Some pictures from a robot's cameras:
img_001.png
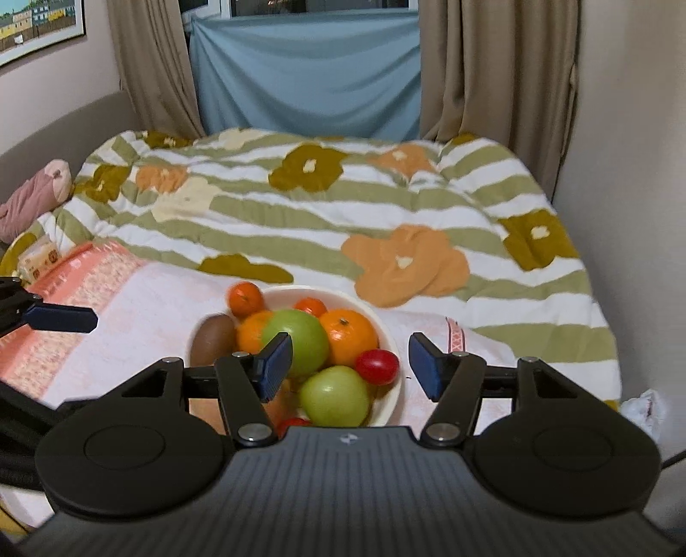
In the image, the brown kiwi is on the left.
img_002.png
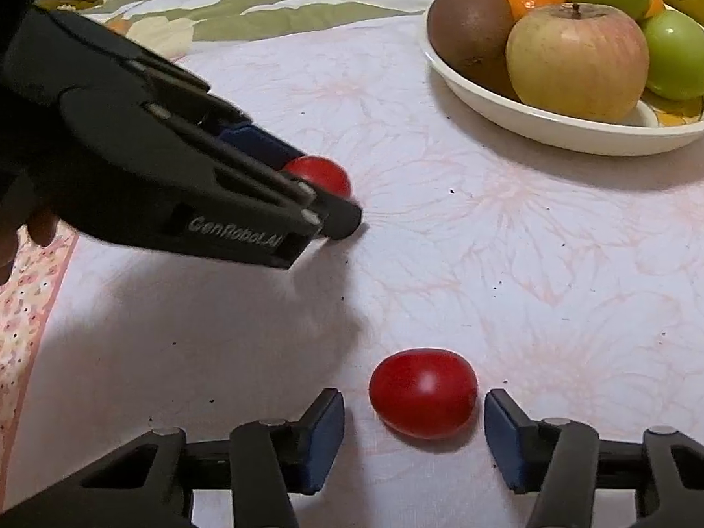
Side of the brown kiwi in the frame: right.
